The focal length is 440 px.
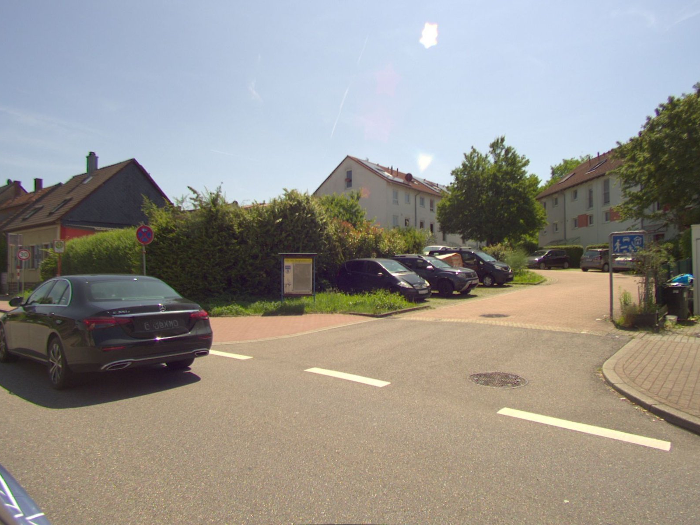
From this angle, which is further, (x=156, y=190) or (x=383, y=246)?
(x=156, y=190)

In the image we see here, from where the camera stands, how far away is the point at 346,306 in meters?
13.5

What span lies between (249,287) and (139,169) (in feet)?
69.6

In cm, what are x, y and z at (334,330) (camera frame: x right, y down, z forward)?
(-37, 157, 1041)

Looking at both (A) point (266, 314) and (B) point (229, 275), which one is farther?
(B) point (229, 275)

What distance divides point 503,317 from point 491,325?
1.41m

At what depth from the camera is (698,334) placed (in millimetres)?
8556

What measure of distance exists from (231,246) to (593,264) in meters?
25.8

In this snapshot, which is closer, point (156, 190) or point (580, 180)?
point (156, 190)

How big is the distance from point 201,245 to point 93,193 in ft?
63.9

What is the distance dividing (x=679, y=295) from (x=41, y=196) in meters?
45.9

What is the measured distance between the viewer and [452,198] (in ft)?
140

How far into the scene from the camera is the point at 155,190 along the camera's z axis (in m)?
32.6

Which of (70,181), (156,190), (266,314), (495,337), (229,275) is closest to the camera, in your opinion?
(495,337)

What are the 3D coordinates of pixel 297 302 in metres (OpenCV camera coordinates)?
(-1.77, 1.28, 14.57)

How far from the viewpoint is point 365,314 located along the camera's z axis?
493 inches

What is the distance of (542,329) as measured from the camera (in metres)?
9.27

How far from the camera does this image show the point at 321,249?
16764 millimetres

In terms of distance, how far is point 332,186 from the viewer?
50.6 meters

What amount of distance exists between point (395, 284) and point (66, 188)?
32.1m

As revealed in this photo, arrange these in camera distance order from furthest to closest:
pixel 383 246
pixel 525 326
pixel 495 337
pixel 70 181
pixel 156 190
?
pixel 70 181 > pixel 156 190 > pixel 383 246 > pixel 525 326 > pixel 495 337

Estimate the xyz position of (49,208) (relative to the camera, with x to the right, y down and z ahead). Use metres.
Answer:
(-22.11, -3.89, 31.90)

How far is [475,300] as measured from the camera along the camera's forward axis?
16.6 metres
